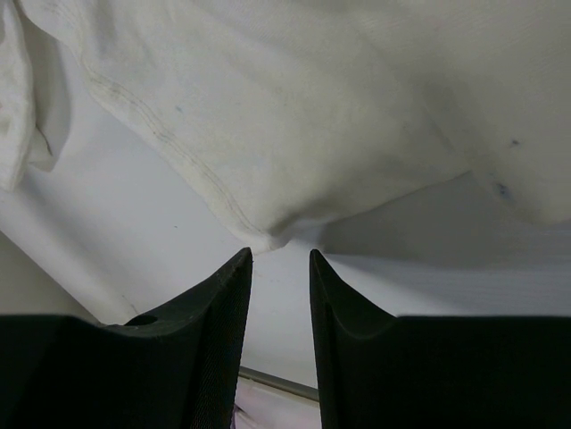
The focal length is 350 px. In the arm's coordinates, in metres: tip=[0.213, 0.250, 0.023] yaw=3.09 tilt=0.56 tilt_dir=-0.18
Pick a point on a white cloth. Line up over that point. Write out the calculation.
White cloth: pixel (304, 112)
Where the gripper would land: (292, 240)
Error right in the image: about 0.005 m
Error up in the image: about 0.064 m
Image right, in the arm's axes = (cos(yaw), sin(yaw)) = (cos(3.09), sin(3.09)) = (-0.999, 0.052)
Image up, in the arm's axes = (-sin(yaw), cos(yaw)) = (-0.052, -0.999)
Move = error right * image right + error up * image up = 0.005 * (-0.999, 0.052) + 0.064 * (-0.052, -0.999) = (-0.008, -0.064) m
New position = tip + move = (0.213, 0.250) + (-0.008, -0.064) = (0.205, 0.186) m
Length of the move = sqrt((-0.008)^2 + (-0.064)^2) = 0.064 m
Lined up before moving (within 0.02 m)? 0.064 >= 0.02, so no
